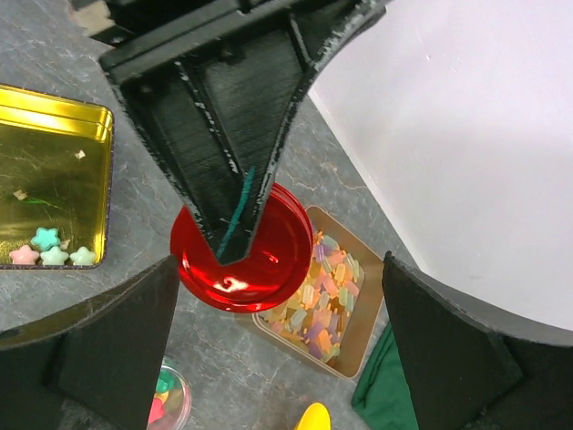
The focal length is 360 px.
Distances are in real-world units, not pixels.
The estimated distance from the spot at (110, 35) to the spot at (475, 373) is 13.0 cm.
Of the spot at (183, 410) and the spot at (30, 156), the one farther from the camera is the spot at (30, 156).
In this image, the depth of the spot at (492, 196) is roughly 52.8 cm.
